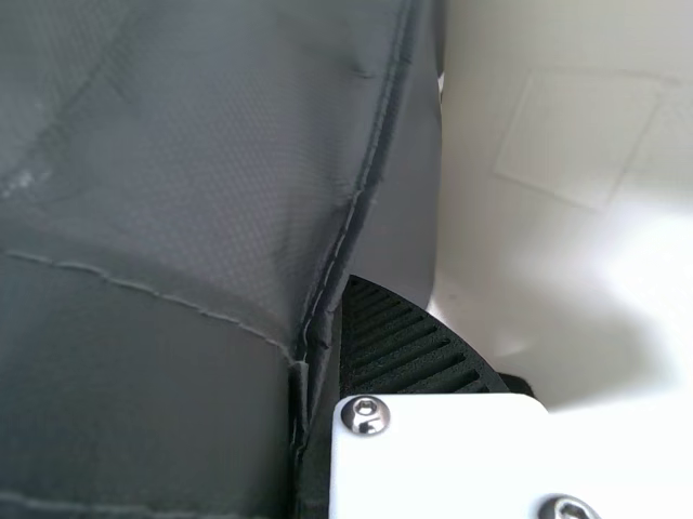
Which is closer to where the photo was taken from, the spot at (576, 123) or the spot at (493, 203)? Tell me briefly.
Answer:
The spot at (576, 123), it seems.
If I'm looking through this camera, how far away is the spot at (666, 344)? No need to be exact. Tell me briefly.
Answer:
Around 15 cm.
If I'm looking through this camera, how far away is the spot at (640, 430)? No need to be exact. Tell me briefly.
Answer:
15 cm from the camera.
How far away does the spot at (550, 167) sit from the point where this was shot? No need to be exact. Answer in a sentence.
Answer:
It's about 19 cm away.
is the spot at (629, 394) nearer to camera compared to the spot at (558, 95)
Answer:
yes
